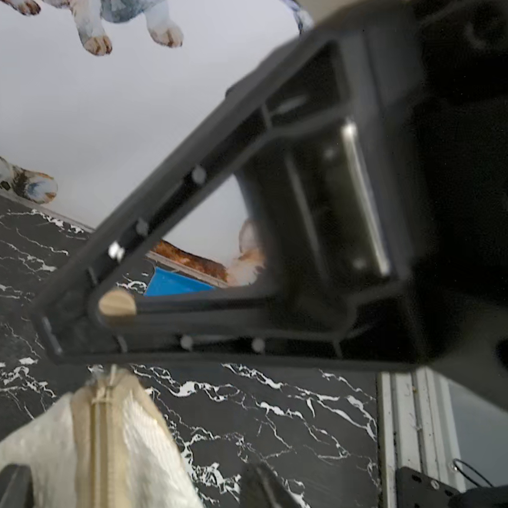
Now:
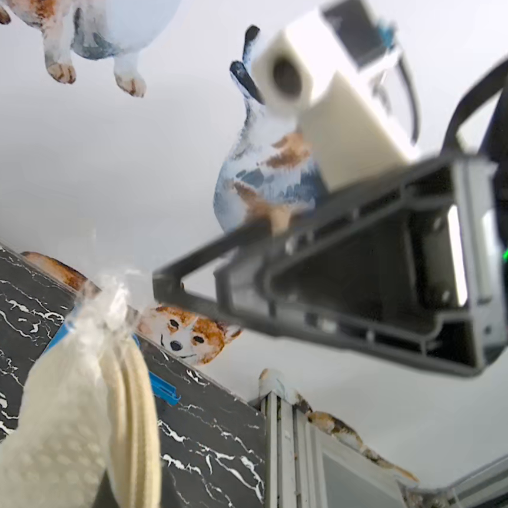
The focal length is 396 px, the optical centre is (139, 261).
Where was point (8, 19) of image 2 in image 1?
[38, 8]
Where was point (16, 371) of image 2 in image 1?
hidden
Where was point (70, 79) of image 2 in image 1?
[107, 50]
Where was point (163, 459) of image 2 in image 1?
[260, 407]
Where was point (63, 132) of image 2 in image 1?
[112, 104]
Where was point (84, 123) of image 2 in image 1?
[130, 90]
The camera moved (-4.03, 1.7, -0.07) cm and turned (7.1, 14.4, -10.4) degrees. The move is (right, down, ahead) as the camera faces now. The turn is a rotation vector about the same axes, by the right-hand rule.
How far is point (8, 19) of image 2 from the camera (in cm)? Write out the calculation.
In image 1: (38, 8)
Lens distortion: small, but non-square pixels can throw off triangulation
Estimated depth ≈ 52.8 cm
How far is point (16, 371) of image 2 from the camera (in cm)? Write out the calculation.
In image 1: hidden, so can't triangulate
Estimated depth ≈ 48.5 cm
